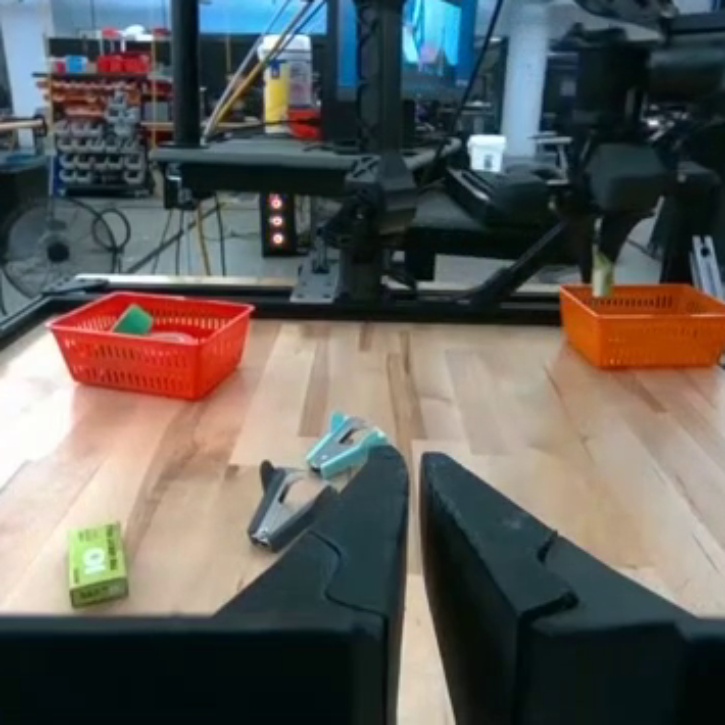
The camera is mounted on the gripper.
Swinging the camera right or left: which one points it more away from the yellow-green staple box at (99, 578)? right
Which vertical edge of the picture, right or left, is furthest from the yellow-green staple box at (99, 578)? right
